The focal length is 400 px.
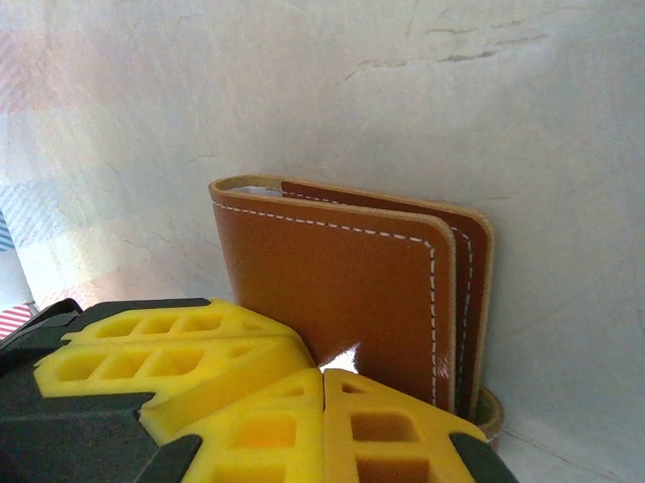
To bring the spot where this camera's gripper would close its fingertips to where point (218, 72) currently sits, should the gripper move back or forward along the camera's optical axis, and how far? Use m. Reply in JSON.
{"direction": "forward", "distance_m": 0.024}

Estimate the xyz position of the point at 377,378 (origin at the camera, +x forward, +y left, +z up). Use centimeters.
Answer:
(9.1, -1.4, -3.1)

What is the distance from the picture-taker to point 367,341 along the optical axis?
0.292 ft

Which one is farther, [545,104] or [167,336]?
[167,336]

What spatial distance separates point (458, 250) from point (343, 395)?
3.6 centimetres

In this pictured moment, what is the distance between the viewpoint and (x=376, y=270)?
8.0 cm

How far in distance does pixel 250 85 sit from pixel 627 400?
11.0 cm

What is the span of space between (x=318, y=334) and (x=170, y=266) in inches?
4.36

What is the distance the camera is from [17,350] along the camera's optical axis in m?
0.104

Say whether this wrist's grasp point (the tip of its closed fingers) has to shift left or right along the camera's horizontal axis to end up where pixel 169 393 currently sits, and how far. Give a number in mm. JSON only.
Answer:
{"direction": "left", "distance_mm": 32}

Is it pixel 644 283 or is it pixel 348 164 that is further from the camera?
pixel 348 164

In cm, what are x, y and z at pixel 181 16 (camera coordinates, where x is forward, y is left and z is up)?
(11.9, 4.1, 6.9)

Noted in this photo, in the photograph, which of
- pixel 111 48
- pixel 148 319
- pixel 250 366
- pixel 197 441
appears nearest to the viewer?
pixel 197 441

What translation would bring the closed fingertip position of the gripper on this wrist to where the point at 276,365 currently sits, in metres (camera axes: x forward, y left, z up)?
(0.003, 0.011, 0.005)

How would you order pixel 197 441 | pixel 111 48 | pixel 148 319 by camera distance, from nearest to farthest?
pixel 197 441 → pixel 148 319 → pixel 111 48

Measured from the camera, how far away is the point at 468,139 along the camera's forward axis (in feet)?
0.244

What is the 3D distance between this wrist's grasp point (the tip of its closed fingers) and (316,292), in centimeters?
2.3

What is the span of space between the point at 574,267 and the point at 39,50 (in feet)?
0.852

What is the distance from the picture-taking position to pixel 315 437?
6.2cm

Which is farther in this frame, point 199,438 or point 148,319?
point 148,319

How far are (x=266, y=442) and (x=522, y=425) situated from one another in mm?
57

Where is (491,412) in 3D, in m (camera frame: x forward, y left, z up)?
(0.087, -0.038, -0.038)

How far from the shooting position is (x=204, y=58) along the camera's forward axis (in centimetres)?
11.9

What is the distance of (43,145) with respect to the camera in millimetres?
258

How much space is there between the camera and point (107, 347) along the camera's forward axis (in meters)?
0.100

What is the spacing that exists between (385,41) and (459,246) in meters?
0.043

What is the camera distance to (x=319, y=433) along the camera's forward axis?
0.064m
